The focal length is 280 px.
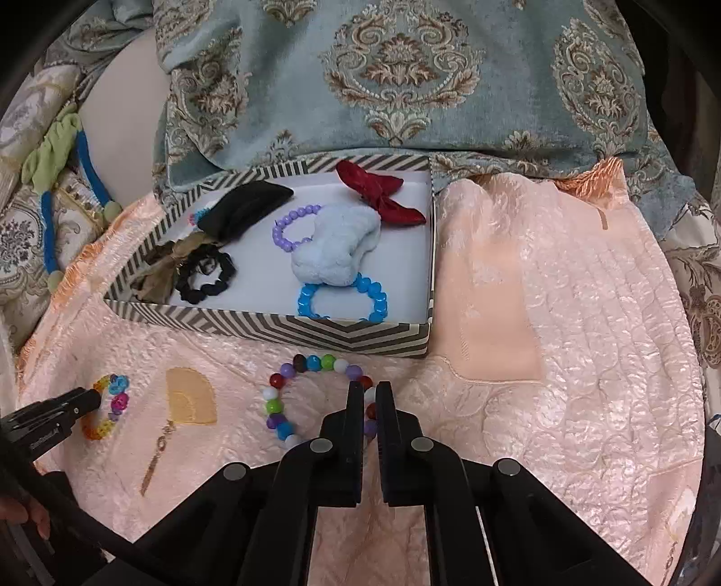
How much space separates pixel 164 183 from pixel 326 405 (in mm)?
526

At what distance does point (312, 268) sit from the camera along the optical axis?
0.178 m

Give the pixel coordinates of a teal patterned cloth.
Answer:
(406, 81)

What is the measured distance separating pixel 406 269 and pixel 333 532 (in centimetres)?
17.9

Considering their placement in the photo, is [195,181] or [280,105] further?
[195,181]

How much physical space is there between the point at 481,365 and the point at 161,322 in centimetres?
25.7

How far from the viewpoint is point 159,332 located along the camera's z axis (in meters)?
0.207

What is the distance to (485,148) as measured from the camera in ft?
0.929

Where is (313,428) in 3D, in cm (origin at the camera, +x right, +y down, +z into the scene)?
(-2.7, 6.0, 14.4)

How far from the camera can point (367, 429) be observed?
0.137 metres

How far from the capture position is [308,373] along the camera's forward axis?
0.544 feet

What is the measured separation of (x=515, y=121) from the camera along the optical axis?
0.244 m

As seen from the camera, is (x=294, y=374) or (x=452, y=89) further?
(x=452, y=89)

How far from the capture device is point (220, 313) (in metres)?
0.162

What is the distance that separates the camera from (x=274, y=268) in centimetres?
23.1

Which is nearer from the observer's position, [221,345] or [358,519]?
[358,519]

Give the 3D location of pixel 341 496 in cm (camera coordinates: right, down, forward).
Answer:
(-0.6, 4.8, 6.4)

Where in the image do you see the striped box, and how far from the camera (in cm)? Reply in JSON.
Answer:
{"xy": [316, 331], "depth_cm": 15.6}

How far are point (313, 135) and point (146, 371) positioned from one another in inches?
13.83
